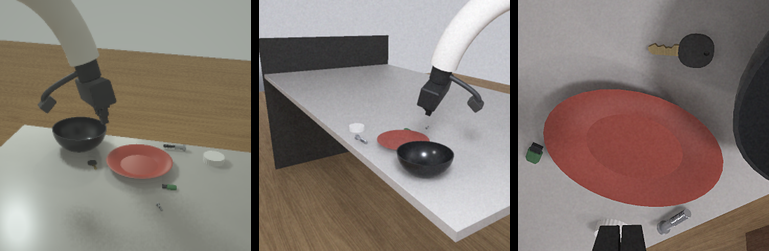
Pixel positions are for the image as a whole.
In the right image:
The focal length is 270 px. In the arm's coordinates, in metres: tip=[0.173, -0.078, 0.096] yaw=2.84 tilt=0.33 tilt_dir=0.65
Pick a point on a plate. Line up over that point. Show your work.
Plate: at (633, 148)
Spot straight below the gripper: (659, 78)
Offset right in the image ≈ -0.022 m
Offset up in the image ≈ -0.087 m
Image right, in the arm's axes = (cos(yaw), sin(yaw)) = (cos(2.84), sin(2.84)) = (-0.955, 0.297)
Image up, in the arm's axes = (-sin(yaw), cos(yaw)) = (-0.297, -0.955)
Move = offset right × image right + offset up × image up = -0.022 × (-0.955, 0.297) + (-0.087) × (-0.297, -0.955) = (0.047, 0.077) m
Target = tip + move = (0.173, -0.078) + (0.047, 0.077) = (0.220, -0.001) m
Length of the move = √(0.047² + 0.077²) = 0.090 m
Lined up before moving (within 0.02 m)? 0.090 ≥ 0.02, so no
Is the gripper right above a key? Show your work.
Key: at (688, 50)
Spot straight below the gripper: (659, 78)
Offset right in the image ≈ 0.020 m
Offset up in the image ≈ 0.028 m
Image right, in the arm's axes = (cos(yaw), sin(yaw)) = (cos(2.84), sin(2.84)) = (-0.955, 0.297)
Image up, in the arm's axes = (-sin(yaw), cos(yaw)) = (-0.297, -0.955)
Move = offset right × image right + offset up × image up = 0.020 × (-0.955, 0.297) + 0.028 × (-0.297, -0.955) = (-0.027, -0.021) m
Target = tip + move = (0.173, -0.078) + (-0.027, -0.021) = (0.146, -0.099) m
Length of the move = √((-0.027)² + (-0.021)²) = 0.034 m
Lined up (within 0.02 m)? 0.034 ≥ 0.02, so no
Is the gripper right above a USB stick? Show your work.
USB stick: at (534, 153)
Spot straight below the gripper: (659, 78)
Offset right in the image ≈ -0.138 m
Offset up in the image ≈ -0.116 m
Image right, in the arm's axes = (cos(yaw), sin(yaw)) = (cos(2.84), sin(2.84)) = (-0.955, 0.297)
Image up, in the arm's axes = (-sin(yaw), cos(yaw)) = (-0.297, -0.955)
Move = offset right × image right + offset up × image up = -0.138 × (-0.955, 0.297) + (-0.116) × (-0.297, -0.955) = (0.166, 0.070) m
Target = tip + move = (0.173, -0.078) + (0.166, 0.070) = (0.339, -0.008) m
Length of the move = √(0.166² + 0.070²) = 0.180 m
Lined up (within 0.02 m)? 0.180 ≥ 0.02, so no
